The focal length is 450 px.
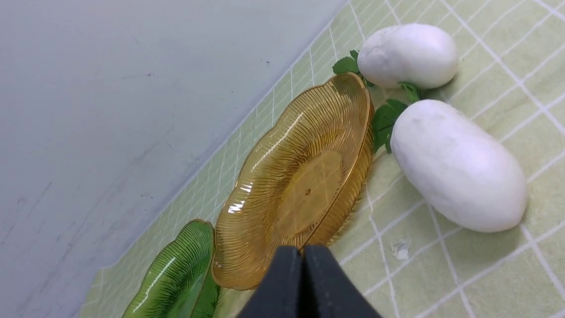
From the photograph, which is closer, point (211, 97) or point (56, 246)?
point (211, 97)

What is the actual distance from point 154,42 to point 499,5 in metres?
0.564

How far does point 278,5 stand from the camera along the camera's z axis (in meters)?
0.744

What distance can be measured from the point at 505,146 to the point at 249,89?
592 mm

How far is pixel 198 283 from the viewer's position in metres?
0.593

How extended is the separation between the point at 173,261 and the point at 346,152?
31.8cm

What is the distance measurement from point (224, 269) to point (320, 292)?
40.2 centimetres

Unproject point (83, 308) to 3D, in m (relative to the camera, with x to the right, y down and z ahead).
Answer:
(-0.488, 0.366, 1.116)

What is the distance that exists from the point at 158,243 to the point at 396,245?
0.653 m

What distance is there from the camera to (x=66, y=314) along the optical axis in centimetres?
120.4

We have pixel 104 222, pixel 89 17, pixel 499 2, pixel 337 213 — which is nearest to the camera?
pixel 337 213

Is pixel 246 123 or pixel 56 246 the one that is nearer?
pixel 246 123

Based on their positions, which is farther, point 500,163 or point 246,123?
point 246,123

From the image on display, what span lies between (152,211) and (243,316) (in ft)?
3.185

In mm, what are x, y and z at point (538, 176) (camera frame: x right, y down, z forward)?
(149, 10, 262)

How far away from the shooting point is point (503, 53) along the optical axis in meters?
0.349

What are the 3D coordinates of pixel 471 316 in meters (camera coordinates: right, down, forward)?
(0.105, 0.087, 0.250)

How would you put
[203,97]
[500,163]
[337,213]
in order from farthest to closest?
[203,97] → [337,213] → [500,163]

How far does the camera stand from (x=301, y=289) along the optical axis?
0.099m

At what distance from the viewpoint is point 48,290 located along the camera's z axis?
3.771 feet

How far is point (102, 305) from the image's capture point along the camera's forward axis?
0.986 meters

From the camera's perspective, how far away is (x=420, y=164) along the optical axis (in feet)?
0.917

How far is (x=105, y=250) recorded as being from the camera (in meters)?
1.070
